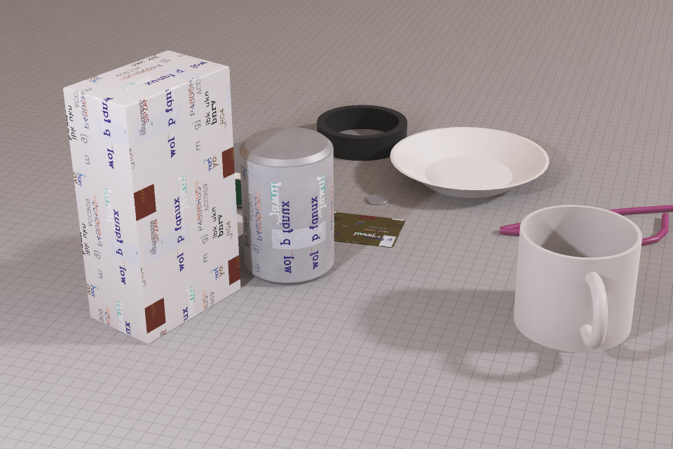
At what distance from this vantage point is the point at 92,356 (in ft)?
2.777

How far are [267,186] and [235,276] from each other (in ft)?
0.260

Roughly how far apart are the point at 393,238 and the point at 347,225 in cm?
4.8

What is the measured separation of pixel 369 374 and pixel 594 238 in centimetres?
21.1

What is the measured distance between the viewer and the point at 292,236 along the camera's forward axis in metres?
0.914

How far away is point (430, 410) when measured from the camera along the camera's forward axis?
0.784 meters

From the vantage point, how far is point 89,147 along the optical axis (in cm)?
81.6

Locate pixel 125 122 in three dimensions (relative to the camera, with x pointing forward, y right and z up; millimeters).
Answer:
(781, -141, 68)

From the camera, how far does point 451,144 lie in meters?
1.163

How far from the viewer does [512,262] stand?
38.16 inches

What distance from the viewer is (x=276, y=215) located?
906mm

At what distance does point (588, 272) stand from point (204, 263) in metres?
0.286

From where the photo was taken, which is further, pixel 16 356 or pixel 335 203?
pixel 335 203

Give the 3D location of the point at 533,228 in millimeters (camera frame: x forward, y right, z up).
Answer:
(881, 149, -3)

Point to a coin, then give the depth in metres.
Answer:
(378, 199), 1.074 metres

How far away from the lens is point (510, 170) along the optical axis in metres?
1.125

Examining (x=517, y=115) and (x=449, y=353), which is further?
(x=517, y=115)

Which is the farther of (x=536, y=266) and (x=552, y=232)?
(x=552, y=232)
